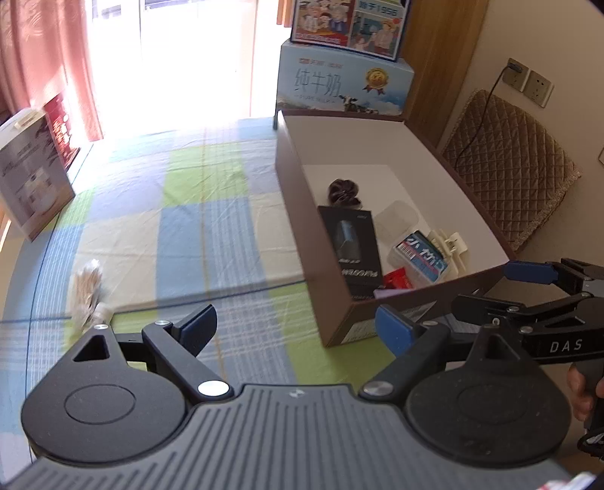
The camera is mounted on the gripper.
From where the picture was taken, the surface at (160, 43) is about 110.5 centimeters away.
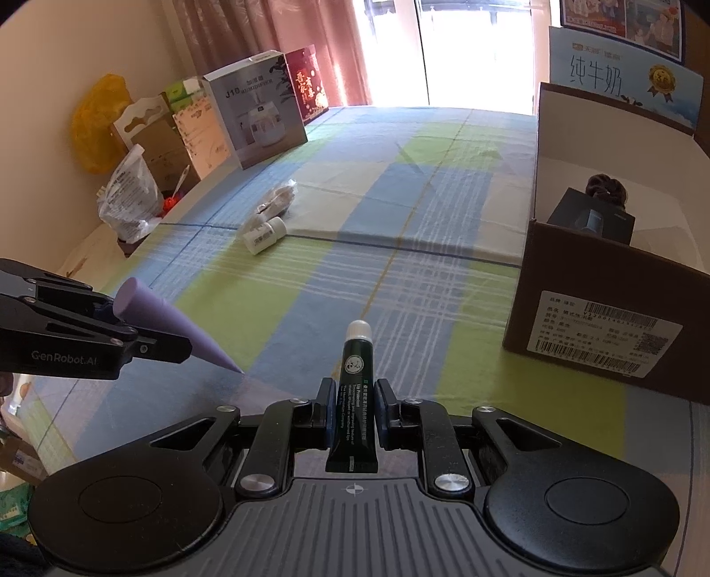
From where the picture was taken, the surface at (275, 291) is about 31.6 centimeters away.
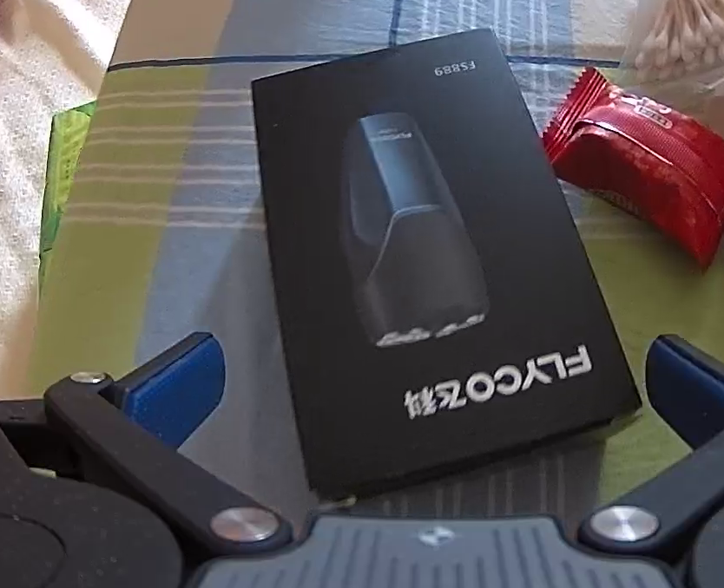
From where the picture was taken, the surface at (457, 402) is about 14.6 centimeters away.
